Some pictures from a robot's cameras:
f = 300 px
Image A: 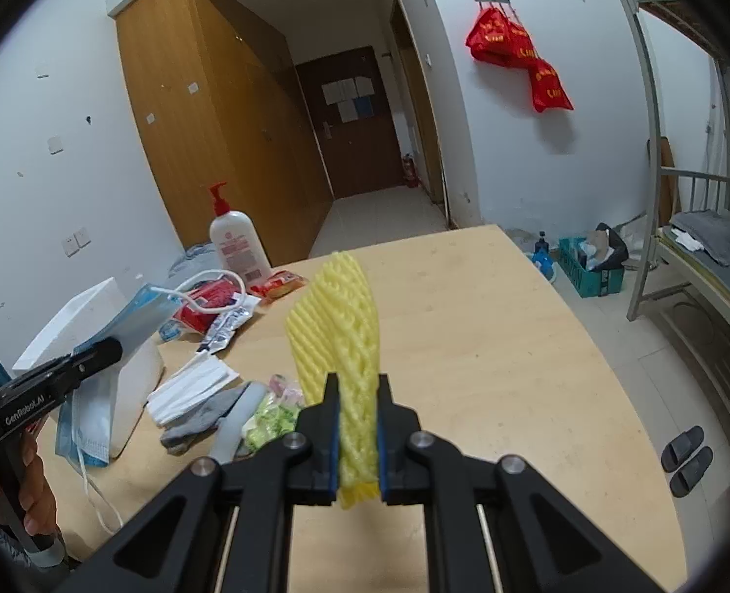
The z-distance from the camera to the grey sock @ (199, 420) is 0.26 m.
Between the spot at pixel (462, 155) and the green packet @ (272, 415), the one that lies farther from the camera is the spot at pixel (462, 155).
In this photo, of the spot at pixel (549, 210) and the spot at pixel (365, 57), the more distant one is the spot at pixel (365, 57).
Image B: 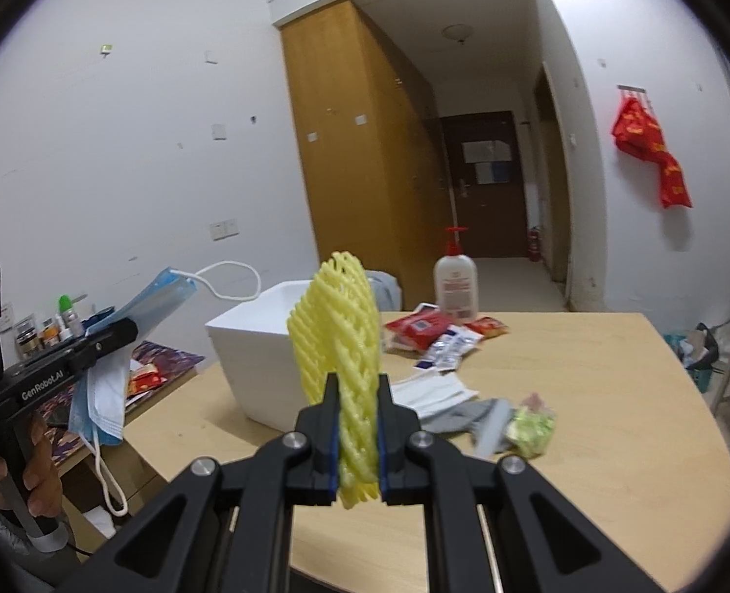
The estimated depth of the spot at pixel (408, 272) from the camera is 2.08 m.
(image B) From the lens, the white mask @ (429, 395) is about 0.39 m away.
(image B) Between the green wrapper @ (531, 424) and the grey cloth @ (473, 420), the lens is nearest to the green wrapper.
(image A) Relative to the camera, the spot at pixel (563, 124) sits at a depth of 1.16 m.
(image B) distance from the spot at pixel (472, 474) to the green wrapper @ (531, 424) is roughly 0.27 m
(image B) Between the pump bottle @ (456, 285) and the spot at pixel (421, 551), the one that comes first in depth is the spot at pixel (421, 551).
